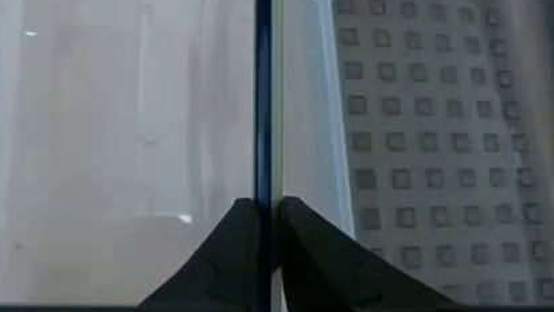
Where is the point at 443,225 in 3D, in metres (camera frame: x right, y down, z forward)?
(0.071, 0.030, 0.200)

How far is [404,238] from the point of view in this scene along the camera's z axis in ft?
0.63

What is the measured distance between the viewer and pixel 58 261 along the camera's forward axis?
150mm

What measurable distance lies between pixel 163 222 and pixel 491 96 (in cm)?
16.9

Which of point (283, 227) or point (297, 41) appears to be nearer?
point (283, 227)

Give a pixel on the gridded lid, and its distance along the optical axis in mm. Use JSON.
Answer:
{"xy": [436, 110], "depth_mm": 213}

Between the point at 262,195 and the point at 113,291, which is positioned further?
the point at 113,291

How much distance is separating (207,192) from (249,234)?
0.09m

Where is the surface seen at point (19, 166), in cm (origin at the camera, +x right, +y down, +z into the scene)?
(-9.7, 0.4, 15.3)

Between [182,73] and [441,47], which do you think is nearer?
[182,73]

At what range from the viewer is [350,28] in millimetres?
208

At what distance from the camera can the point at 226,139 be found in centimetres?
18.1

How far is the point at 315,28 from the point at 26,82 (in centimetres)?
11.8

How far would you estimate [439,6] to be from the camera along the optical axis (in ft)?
0.75

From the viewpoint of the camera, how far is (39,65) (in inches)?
6.40

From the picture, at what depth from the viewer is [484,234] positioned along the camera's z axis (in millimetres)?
206

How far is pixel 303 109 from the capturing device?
0.624 feet

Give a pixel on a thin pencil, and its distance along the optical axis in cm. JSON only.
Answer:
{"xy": [264, 98], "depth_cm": 10.3}

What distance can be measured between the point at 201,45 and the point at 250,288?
0.465 feet
